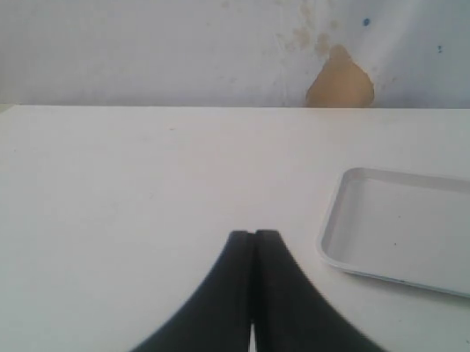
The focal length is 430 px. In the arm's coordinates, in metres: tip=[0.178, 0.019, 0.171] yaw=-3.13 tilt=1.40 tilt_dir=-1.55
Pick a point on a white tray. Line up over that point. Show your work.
White tray: pixel (430, 232)
Spot straight below the gripper: below the image
Error right in the image ≈ 0.169 m
Error up in the image ≈ 0.233 m
Image right, in the arm's axes = (cos(yaw), sin(yaw)) = (cos(-3.13), sin(-3.13)) = (-1.000, -0.012)
Image up, in the arm's axes = (-sin(yaw), cos(yaw)) = (0.012, -1.000)
Move = error right × image right + error up × image up = 0.169 × (-1.000, -0.012) + 0.233 × (0.012, -1.000) = (-0.166, -0.235) m
New position = tip + move = (0.178, 0.019) + (-0.166, -0.235) = (0.012, -0.216) m
Distance to move = √((-0.166)² + (-0.235)²) = 0.288 m
Lined up to begin with (within 0.02 m)? 0.288 ≥ 0.02, so no
